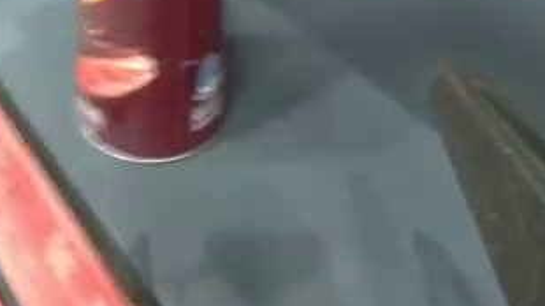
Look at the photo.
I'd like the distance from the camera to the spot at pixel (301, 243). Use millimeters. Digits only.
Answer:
231
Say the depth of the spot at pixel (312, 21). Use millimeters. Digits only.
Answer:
306
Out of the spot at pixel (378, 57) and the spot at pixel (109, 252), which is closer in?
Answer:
spot at pixel (109, 252)
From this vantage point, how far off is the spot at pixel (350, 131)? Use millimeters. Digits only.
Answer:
267
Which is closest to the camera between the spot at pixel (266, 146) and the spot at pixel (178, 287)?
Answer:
spot at pixel (178, 287)
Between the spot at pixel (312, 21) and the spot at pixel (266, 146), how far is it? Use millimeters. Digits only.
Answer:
87
